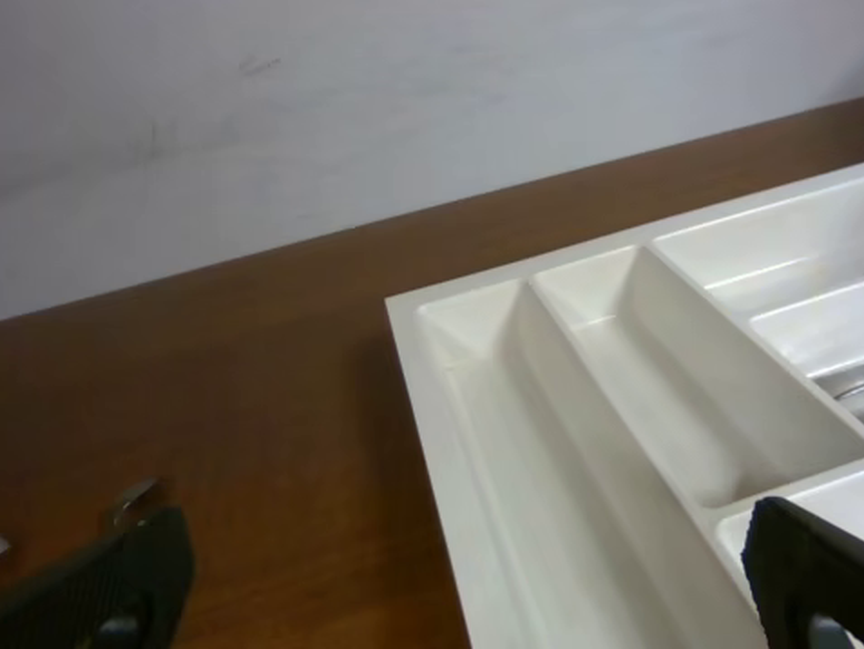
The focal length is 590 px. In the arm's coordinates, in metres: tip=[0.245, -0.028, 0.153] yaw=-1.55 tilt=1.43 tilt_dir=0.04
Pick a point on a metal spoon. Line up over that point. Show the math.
Metal spoon: pixel (859, 377)
Spot straight below the gripper: below the image
Gap right in the image: about 0.188 m
Gap up in the image: about 0.186 m
Image right, in the arm's axes = (cos(yaw), sin(yaw)) = (cos(-1.55), sin(-1.55)) = (0.021, -1.000)
Image up, in the arm's axes = (-sin(yaw), cos(yaw)) = (1.000, 0.021)
Move = gap right * image right + gap up * image up = 0.188 * (0.021, -1.000) + 0.186 * (1.000, 0.021) = (0.190, -0.184) m
Target = tip + move = (0.245, -0.028) + (0.190, -0.184) = (0.435, -0.212) m
Length of the move = sqrt(0.190^2 + (-0.184)^2) = 0.264 m
Lined up already (within 0.02 m)? 0.264 >= 0.02, so no
